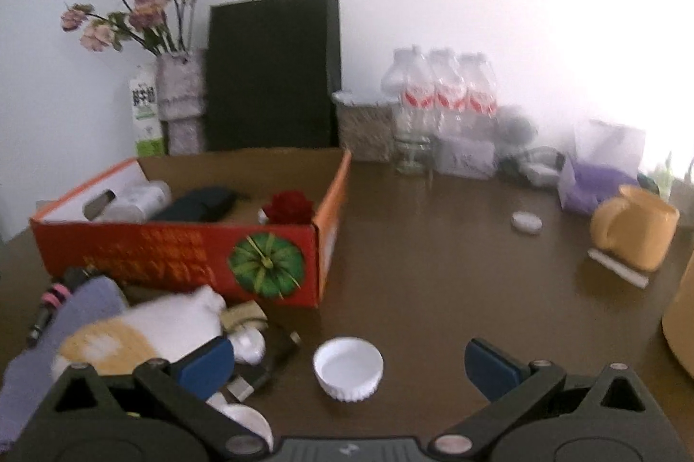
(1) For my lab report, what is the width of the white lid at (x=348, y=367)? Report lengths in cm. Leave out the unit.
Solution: 4.2
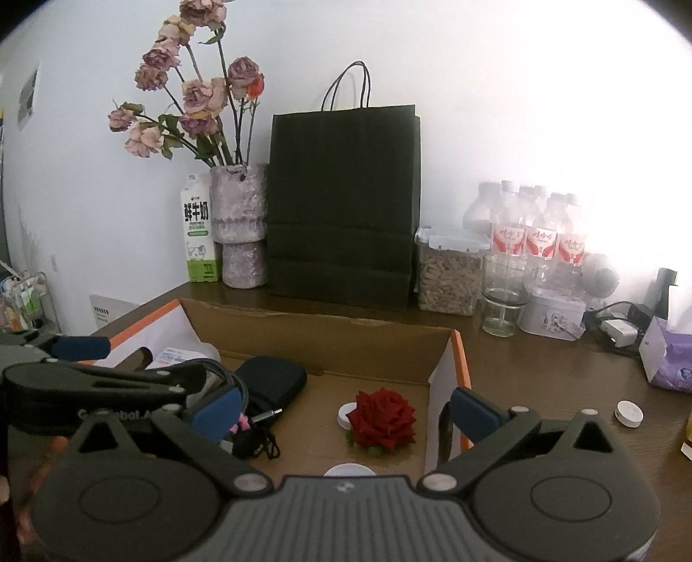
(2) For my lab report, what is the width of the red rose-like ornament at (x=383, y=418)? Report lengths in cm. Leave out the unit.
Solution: 5.6
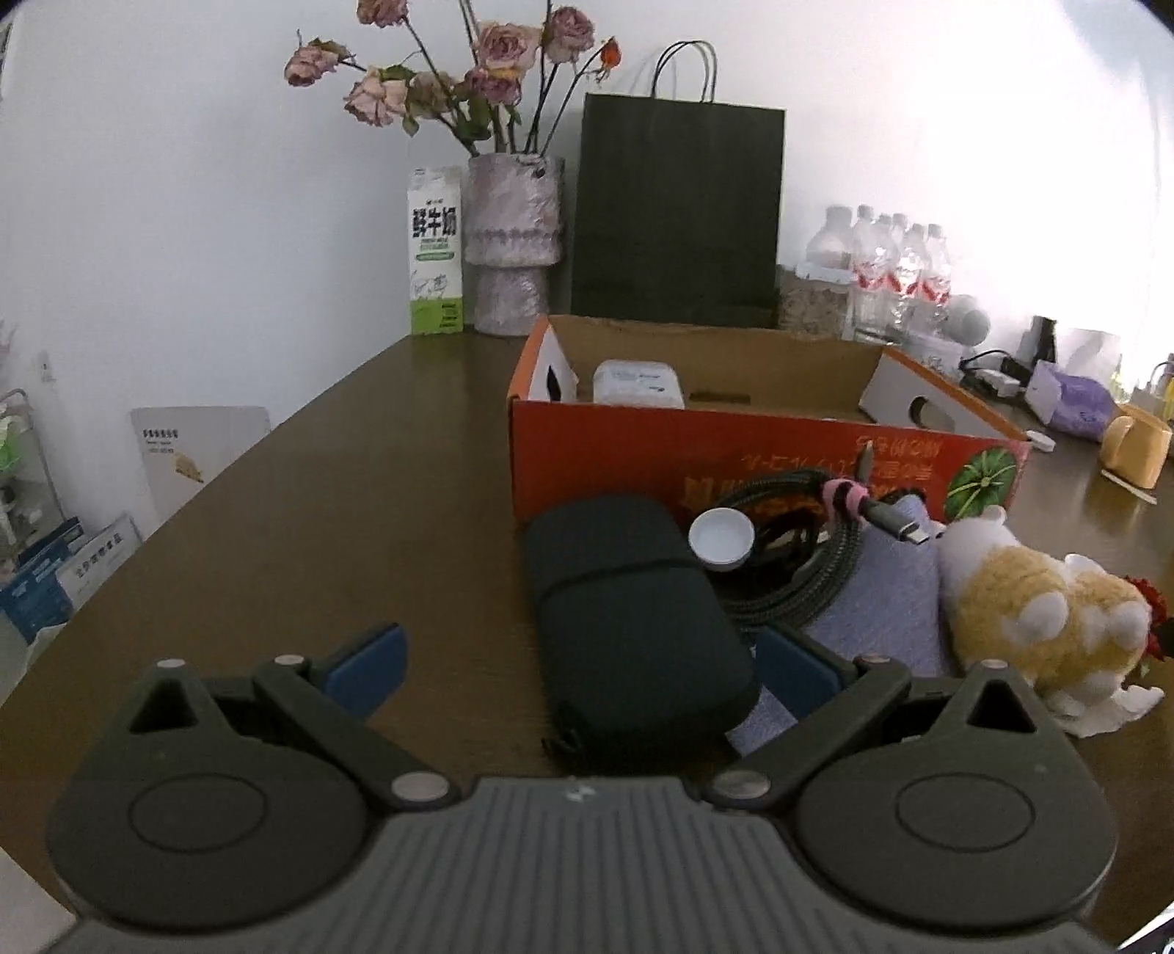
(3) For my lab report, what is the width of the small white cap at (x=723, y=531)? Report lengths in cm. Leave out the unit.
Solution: 3.1
